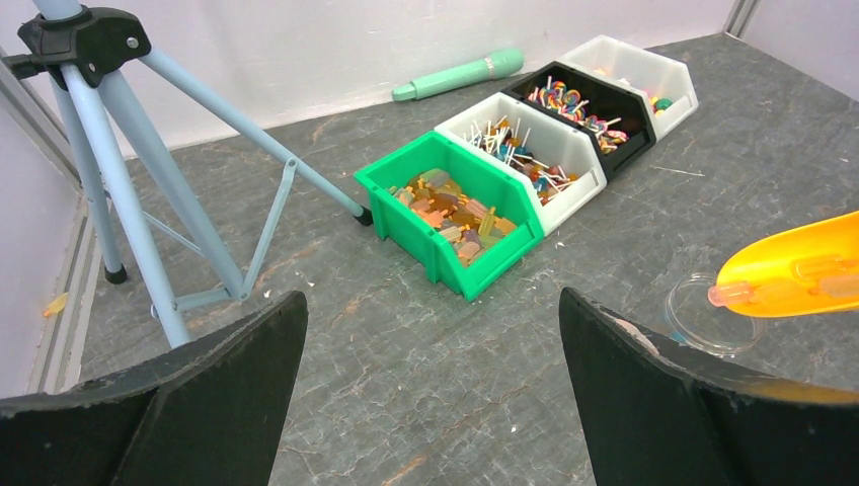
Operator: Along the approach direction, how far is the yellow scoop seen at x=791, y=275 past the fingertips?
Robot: 8.5 cm
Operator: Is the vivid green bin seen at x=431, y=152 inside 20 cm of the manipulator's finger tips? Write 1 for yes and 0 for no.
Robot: 0
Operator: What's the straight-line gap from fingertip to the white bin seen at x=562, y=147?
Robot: 44.2 cm
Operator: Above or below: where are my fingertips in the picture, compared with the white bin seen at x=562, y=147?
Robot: below
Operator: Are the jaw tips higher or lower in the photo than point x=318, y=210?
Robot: lower
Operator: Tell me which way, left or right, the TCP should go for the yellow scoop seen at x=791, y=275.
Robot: right
